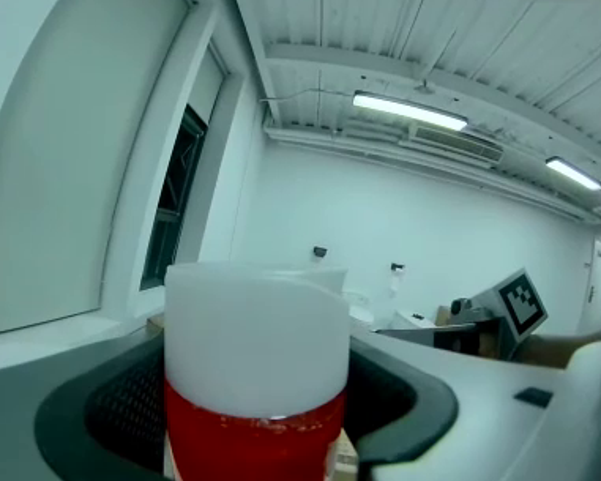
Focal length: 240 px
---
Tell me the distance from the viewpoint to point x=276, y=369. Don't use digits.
six centimetres

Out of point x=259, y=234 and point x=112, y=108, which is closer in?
point x=112, y=108

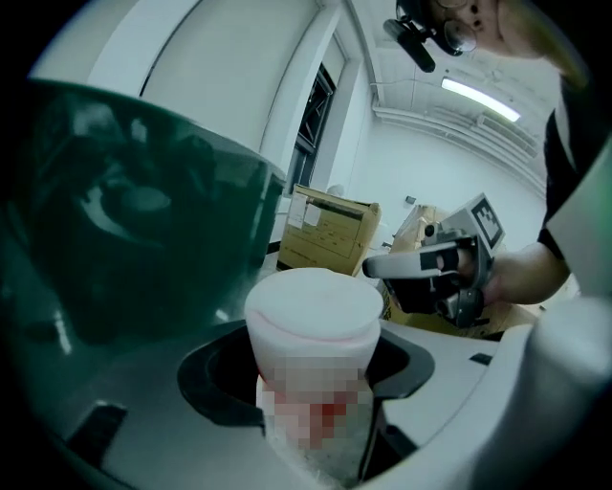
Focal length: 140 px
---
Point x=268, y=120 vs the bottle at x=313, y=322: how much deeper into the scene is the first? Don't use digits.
seventy-five centimetres

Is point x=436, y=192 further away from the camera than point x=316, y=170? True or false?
true

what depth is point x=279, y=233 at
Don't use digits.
one hundred sixteen centimetres

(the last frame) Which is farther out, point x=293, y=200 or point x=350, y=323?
point x=293, y=200

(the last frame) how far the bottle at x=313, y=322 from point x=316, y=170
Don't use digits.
one hundred eighty-one centimetres

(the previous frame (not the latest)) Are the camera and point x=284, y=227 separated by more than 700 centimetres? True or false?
false

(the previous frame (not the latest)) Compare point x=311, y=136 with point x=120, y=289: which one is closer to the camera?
point x=120, y=289

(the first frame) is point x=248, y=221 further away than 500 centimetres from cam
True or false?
false

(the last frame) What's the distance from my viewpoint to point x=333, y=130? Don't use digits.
one hundred forty-one centimetres

